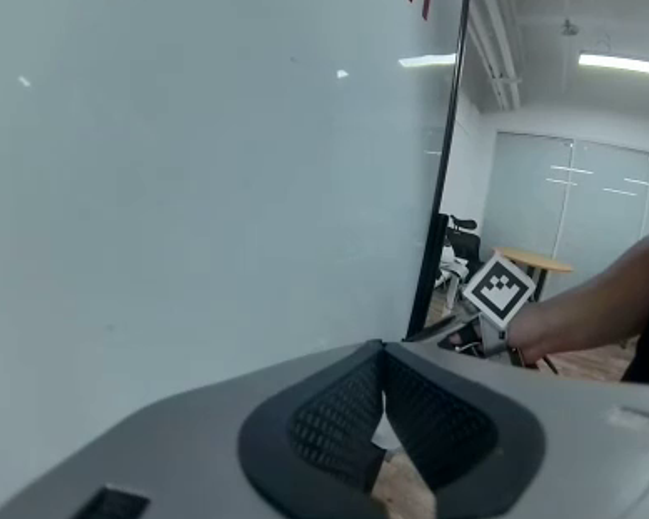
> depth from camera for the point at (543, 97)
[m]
2.12 m
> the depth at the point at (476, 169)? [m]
2.99 m
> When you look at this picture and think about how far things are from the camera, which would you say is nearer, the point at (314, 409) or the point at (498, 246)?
the point at (314, 409)
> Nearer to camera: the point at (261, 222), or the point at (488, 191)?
the point at (261, 222)
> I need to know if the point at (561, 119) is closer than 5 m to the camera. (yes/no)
yes
